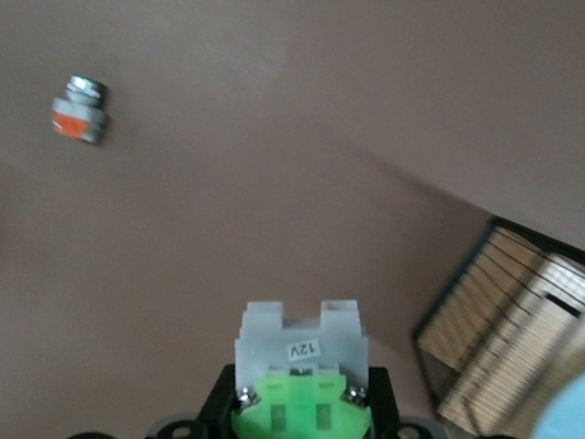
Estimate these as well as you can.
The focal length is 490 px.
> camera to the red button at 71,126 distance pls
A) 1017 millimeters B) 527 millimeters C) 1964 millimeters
B
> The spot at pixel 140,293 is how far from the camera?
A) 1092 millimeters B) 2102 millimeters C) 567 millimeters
C
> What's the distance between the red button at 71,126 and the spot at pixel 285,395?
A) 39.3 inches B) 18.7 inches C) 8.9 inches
B
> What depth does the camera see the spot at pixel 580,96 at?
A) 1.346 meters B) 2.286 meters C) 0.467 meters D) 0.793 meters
C
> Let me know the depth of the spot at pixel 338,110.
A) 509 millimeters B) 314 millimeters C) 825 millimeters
A
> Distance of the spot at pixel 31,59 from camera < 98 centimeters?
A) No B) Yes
B
